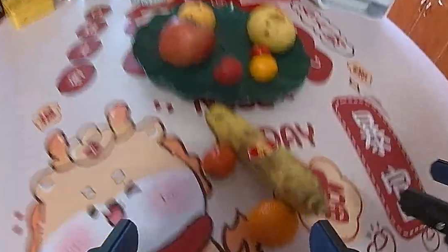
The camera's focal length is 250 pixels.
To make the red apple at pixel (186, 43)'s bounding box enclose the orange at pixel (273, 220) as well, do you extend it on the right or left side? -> Right
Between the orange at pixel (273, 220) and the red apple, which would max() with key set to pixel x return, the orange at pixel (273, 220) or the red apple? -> The orange
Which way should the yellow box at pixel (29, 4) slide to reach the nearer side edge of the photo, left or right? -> Left
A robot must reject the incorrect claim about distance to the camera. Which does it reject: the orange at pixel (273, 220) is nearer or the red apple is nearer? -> The red apple is nearer
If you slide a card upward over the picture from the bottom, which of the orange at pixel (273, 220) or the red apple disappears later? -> The red apple
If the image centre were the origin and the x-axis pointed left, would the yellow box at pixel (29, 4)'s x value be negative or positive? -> Positive
